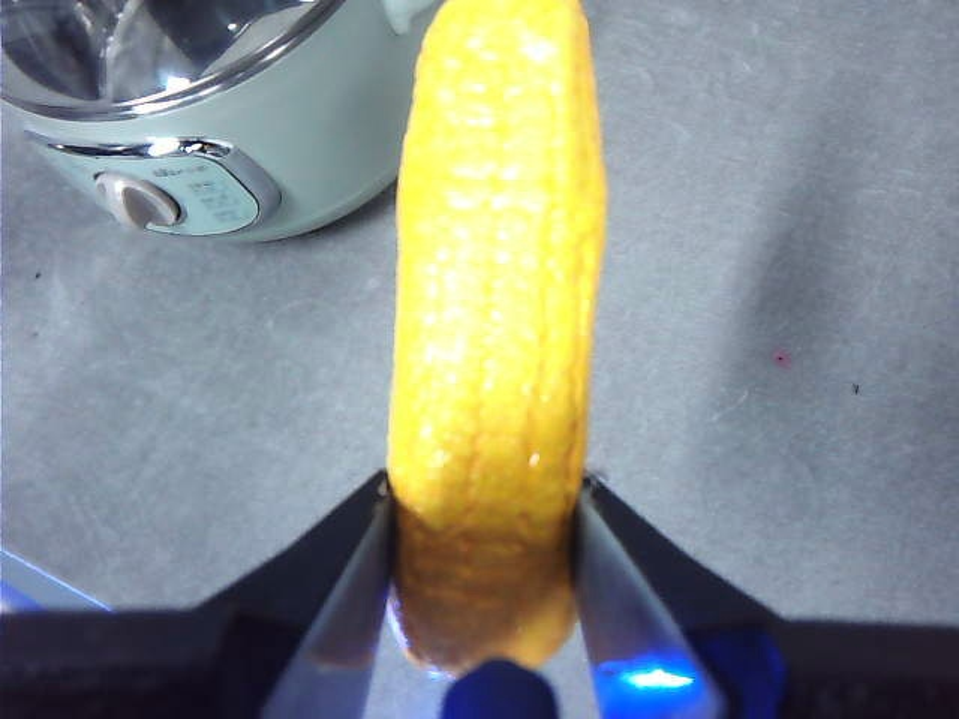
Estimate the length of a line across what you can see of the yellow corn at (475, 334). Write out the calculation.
True size: about 3.3 cm
Edge pixels: (394, 332), (592, 339)
Apparent size = sqrt((592 - 394)^2 + (339 - 332)^2) = 198 px
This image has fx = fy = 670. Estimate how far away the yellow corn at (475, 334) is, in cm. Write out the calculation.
Depth = focal length * true size / apparent size = 670 * 3.3 / 198 = 11.2 cm
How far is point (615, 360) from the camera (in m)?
0.360
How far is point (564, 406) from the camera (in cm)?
11.0
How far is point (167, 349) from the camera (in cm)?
40.3
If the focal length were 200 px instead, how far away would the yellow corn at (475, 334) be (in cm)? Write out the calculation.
Depth = focal length * true size / apparent size = 200 * 3.3 / 198 = 3.3 cm
